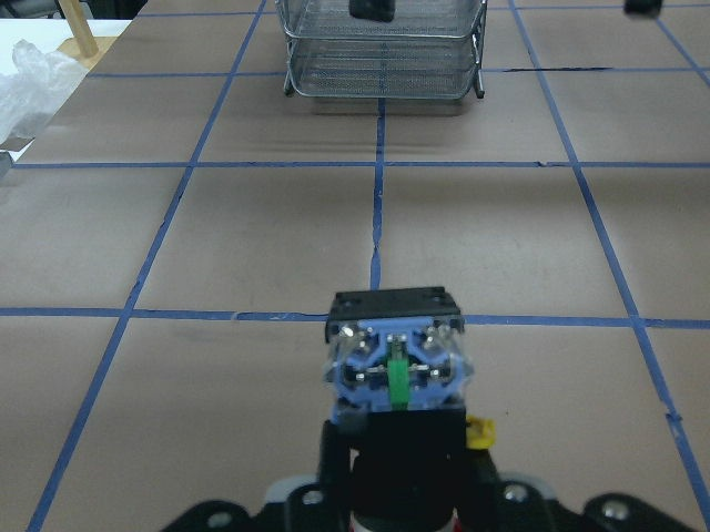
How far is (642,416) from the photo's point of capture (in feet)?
1.33

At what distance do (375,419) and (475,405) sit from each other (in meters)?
0.31

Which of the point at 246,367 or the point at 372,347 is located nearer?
the point at 372,347

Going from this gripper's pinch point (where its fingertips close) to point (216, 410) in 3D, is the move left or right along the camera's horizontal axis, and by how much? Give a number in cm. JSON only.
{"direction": "left", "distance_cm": 12.9}

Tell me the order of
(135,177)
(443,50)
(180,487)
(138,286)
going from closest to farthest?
1. (180,487)
2. (138,286)
3. (135,177)
4. (443,50)

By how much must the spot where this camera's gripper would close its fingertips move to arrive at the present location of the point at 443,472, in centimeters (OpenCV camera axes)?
(0.9, -0.6, -3.1)

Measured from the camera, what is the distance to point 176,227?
0.57 meters

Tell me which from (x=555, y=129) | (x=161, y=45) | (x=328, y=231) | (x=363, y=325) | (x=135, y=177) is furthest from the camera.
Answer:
(x=161, y=45)

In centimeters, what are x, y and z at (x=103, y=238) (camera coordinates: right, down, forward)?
(-28.0, -2.9, 56.1)

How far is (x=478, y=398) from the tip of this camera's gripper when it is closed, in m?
0.28

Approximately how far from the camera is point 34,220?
0.59 meters

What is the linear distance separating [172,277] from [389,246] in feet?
0.74

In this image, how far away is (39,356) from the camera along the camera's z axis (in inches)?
18.11

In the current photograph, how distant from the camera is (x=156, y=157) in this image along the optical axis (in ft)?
2.16

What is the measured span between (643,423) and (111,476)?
1.349 ft

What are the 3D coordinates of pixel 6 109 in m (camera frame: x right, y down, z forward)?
(-0.534, -0.236, 0.771)

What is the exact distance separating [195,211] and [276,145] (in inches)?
5.82

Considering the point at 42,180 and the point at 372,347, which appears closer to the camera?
the point at 372,347

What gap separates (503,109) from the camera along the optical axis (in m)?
0.71

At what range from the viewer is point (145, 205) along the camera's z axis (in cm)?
59.6

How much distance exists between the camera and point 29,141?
2.436 ft

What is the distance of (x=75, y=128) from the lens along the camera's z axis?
71.2 cm

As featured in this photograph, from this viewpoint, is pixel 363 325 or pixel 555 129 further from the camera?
pixel 555 129

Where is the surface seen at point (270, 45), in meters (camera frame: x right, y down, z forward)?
(-0.151, -0.370, 0.864)

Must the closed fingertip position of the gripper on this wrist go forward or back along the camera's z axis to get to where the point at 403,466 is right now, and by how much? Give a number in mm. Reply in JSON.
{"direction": "back", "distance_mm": 31}

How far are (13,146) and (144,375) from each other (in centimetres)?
50.6

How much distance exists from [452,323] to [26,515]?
396 millimetres
